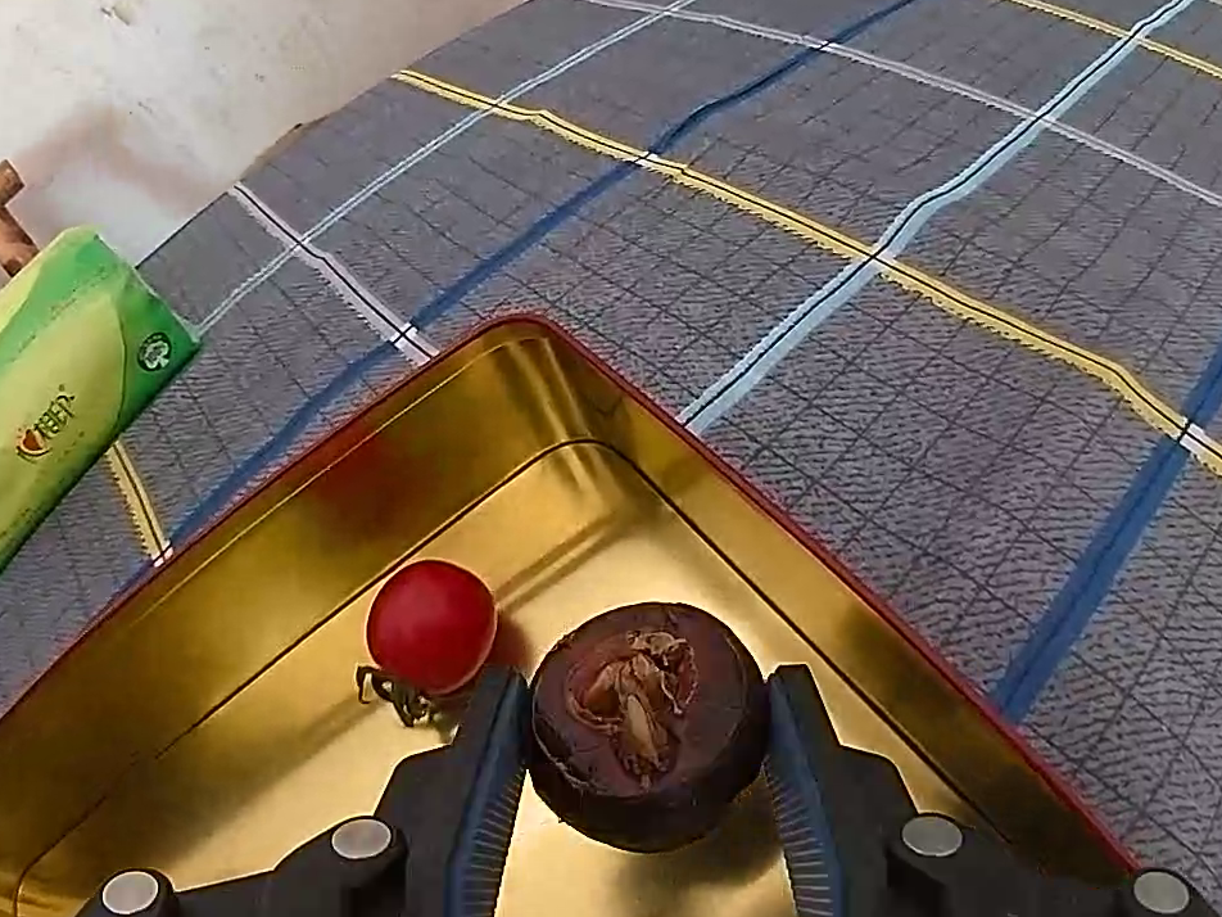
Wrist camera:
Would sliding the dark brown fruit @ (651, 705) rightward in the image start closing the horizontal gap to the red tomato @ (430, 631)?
No.
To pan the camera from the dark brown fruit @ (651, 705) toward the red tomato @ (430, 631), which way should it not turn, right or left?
Right.
